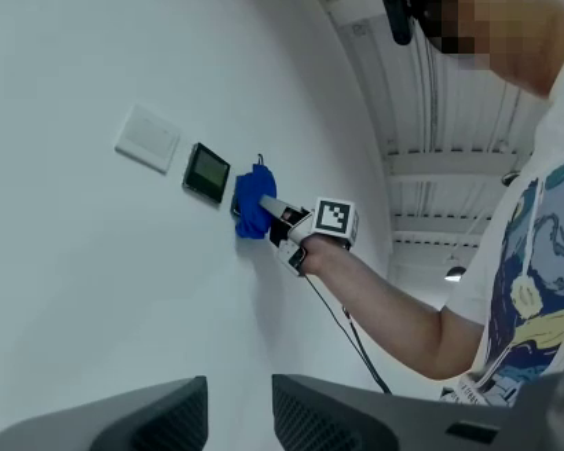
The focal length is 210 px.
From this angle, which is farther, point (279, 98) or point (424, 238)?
point (424, 238)

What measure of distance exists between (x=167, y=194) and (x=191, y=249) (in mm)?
102

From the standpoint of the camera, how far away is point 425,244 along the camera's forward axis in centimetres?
437.3

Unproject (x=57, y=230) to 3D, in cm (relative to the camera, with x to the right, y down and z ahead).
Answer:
(-26.1, -1.1, 16.1)

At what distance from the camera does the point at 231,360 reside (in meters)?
0.382

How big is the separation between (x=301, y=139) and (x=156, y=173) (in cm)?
57.6

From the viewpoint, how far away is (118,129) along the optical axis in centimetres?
24.2

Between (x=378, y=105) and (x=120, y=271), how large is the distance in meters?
2.411

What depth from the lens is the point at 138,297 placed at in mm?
239

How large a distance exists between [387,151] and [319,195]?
7.239ft

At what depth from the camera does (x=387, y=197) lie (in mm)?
2731

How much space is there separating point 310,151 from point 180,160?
57.4 centimetres

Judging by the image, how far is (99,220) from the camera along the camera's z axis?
0.210 m

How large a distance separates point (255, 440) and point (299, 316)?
17.20 inches

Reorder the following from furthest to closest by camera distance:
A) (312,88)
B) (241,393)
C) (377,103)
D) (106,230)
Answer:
(377,103) → (312,88) → (241,393) → (106,230)

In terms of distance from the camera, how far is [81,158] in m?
0.196

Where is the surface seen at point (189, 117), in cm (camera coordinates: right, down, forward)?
(-16.0, -20.7, 35.1)

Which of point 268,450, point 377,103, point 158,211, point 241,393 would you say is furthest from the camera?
point 377,103

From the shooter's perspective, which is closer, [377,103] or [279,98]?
[279,98]

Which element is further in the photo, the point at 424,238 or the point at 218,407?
the point at 424,238

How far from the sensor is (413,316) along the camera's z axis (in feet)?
0.984

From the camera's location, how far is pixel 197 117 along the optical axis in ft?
1.210

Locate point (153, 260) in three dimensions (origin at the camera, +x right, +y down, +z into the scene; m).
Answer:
(-0.192, 0.047, 0.270)
